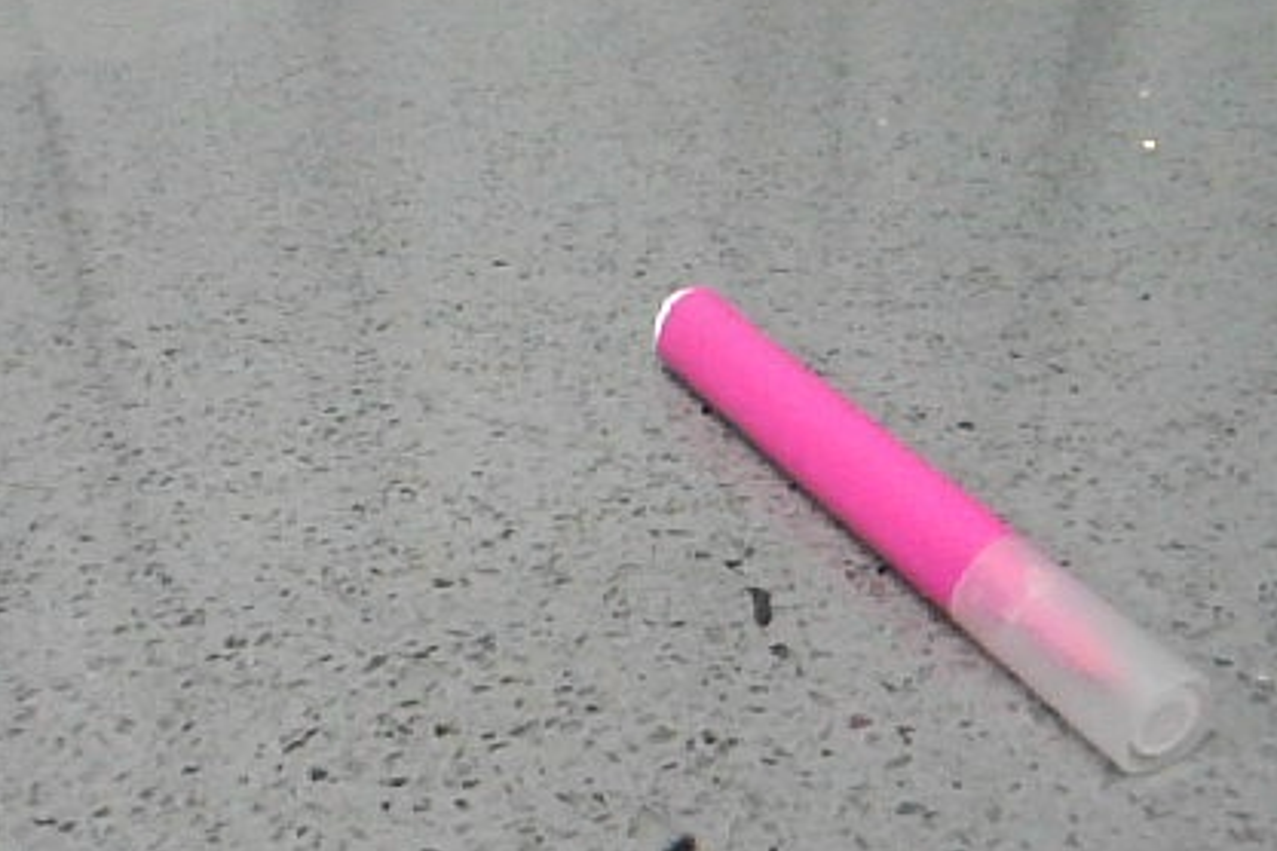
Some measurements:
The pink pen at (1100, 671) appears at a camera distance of 8 inches.
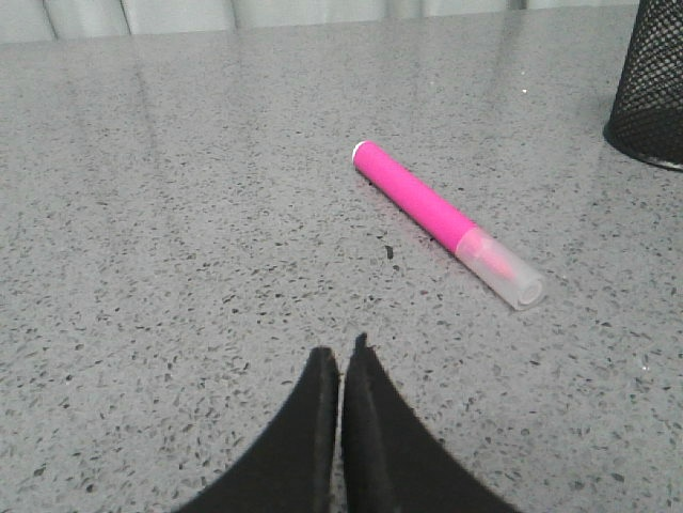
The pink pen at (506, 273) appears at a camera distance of 8 inches.
